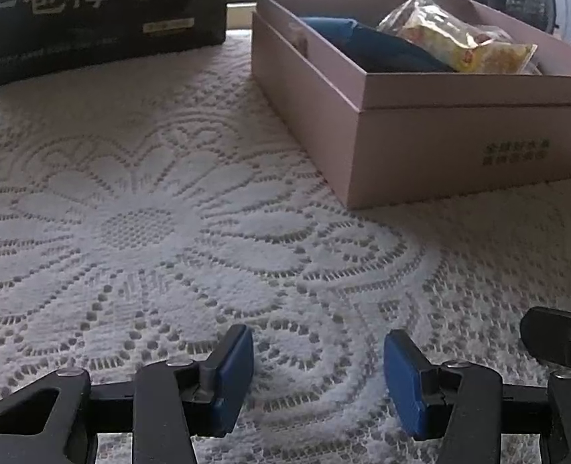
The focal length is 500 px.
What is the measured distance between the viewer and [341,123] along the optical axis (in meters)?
0.224

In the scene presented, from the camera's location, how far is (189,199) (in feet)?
0.786

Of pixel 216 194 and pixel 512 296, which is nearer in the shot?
pixel 512 296

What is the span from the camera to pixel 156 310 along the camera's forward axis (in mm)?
181

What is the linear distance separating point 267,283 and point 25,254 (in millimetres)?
109

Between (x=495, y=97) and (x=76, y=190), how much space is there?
0.215 meters

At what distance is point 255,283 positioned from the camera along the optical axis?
19.4cm

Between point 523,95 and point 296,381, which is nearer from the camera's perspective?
point 296,381

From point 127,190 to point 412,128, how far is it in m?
0.142

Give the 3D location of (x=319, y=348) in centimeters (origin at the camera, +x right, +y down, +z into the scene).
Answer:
(1.1, 4.0, 16.9)

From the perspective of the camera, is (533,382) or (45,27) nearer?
(533,382)

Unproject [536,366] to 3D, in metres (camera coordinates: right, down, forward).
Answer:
(0.089, 0.049, 0.159)

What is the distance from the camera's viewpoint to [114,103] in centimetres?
32.9

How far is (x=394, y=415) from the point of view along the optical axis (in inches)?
5.78

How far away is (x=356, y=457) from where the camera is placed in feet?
0.444

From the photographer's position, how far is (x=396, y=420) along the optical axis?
14.5 cm

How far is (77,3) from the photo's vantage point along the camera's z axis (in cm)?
36.2

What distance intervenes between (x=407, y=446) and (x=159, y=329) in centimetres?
9.4

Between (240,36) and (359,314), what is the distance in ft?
1.185

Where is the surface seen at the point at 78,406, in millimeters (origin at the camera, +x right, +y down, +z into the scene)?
(-38, 31, 82)

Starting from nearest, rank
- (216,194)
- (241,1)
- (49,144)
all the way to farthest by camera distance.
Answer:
(216,194)
(49,144)
(241,1)

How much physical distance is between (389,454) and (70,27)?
0.392m

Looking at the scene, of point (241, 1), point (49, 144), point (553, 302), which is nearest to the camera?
point (553, 302)
